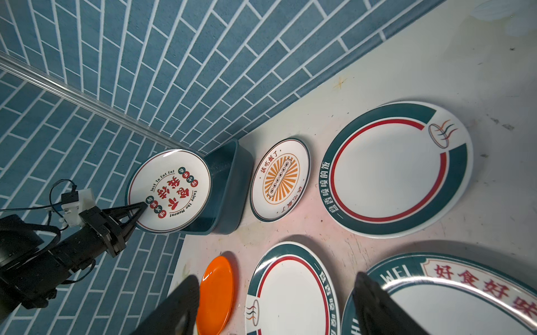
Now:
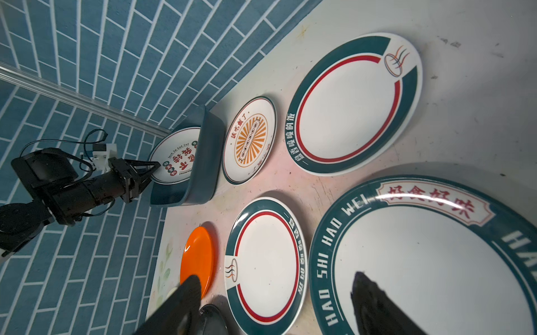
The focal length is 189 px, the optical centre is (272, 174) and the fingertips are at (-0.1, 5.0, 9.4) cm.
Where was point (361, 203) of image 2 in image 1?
[402, 274]
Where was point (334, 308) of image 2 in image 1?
out of view
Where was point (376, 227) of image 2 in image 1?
[419, 304]
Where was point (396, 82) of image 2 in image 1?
[442, 153]
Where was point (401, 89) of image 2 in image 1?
[447, 162]
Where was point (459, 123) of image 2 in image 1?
[515, 210]
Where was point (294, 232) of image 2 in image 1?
[325, 288]
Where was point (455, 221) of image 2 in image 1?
[516, 321]
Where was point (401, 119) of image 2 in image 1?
[450, 194]
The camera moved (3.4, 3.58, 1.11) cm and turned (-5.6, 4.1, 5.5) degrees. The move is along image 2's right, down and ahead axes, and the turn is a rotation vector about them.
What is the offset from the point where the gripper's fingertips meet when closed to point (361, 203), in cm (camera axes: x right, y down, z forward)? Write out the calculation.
Match in image 1: (402, 274)
Lens distortion: small, but non-square pixels can throw off triangulation
Depth by eye ~ 20.4 cm
Right of the camera ~ 9.5 cm
Down from the camera ~ 2.9 cm
Offset = (right, down, depth) - fingertips = (9.5, 2.9, 20.4) - (-0.1, 5.0, 9.4) = (9.6, -2.1, 11.0) cm
Would closing now pinch that exact spot? no
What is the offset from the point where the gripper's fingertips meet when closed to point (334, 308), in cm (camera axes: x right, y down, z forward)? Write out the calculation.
Match in image 1: out of view, so can't triangulate
Depth by eye ~ 19.9 cm
Right of the camera ~ 6.5 cm
Down from the camera ~ 13.1 cm
Offset = (right, down, depth) - fingertips = (6.5, 13.1, 19.9) - (-0.1, 5.0, 9.4) = (6.6, 8.1, 10.5) cm
Would closing now pinch that exact spot? no
